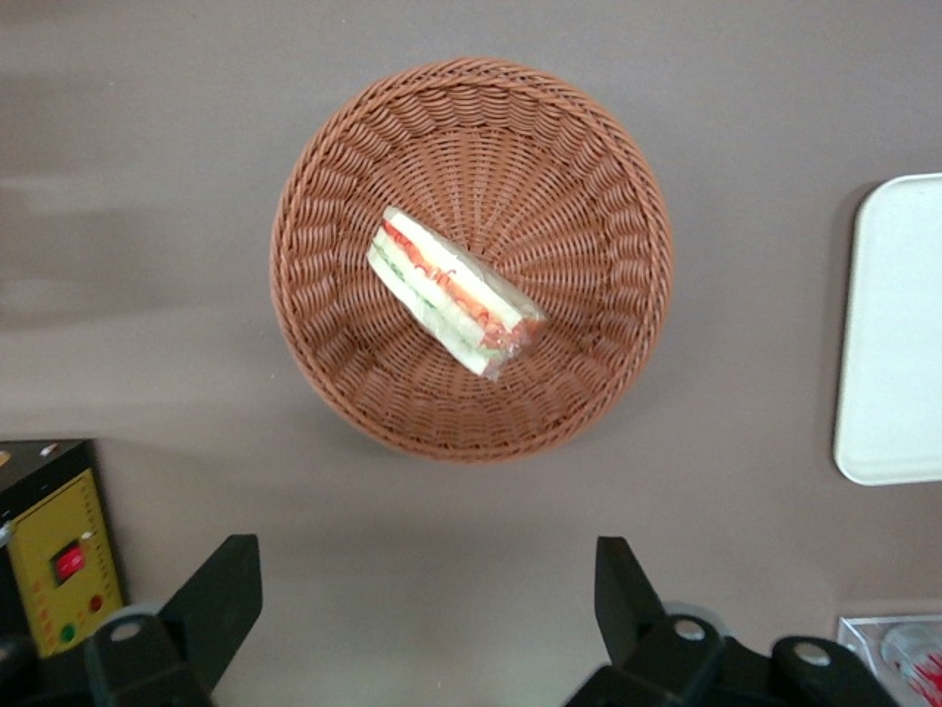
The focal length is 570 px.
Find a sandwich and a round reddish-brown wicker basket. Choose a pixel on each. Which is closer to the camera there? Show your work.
Sandwich: pixel (449, 292), depth ≈ 37.4 cm
Round reddish-brown wicker basket: pixel (318, 208), depth ≈ 42.2 cm
Depths: 37.4 < 42.2
Answer: sandwich
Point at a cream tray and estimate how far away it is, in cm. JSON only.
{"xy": [898, 355], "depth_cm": 48.6}
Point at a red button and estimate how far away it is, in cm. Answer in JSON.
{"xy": [66, 567], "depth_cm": 46.4}
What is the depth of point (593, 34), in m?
0.423
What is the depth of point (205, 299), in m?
0.475
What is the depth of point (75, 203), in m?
0.455
